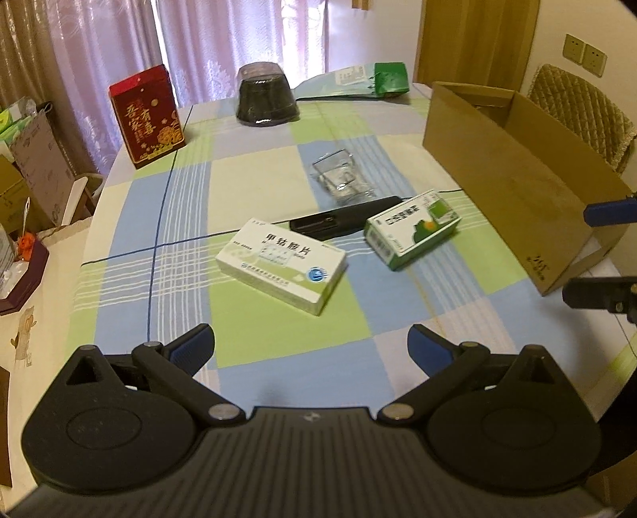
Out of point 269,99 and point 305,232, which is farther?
point 269,99

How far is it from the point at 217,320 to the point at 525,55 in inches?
47.47

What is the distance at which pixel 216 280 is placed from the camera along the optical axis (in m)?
0.311

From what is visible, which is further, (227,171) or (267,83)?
(267,83)

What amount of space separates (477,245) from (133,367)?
1.235 ft

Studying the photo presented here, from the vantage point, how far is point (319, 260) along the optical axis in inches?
11.60

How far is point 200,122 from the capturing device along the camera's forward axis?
1.809ft

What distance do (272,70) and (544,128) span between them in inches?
21.18

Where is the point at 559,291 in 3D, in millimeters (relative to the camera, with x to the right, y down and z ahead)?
(324, 48, 286)

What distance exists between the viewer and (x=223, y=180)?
42.2 centimetres

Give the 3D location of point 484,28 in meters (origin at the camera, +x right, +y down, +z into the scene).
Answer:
(0.521, -0.681, 0.584)

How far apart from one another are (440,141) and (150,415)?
0.500 m

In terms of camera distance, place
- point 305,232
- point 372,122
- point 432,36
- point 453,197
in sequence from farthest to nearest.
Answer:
point 432,36, point 372,122, point 453,197, point 305,232

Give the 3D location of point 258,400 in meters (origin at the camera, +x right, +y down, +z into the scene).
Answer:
(-0.046, 0.125, 0.230)

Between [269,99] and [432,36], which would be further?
[432,36]

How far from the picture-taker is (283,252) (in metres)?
0.303

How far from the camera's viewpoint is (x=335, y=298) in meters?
0.295

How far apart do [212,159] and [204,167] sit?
0.94 inches

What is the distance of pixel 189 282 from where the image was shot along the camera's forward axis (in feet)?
1.013

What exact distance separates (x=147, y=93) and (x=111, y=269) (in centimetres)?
28.4

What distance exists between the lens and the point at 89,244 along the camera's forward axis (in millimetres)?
343

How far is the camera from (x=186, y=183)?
419 millimetres

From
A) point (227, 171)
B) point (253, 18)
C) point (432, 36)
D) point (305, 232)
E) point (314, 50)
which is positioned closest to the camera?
point (305, 232)
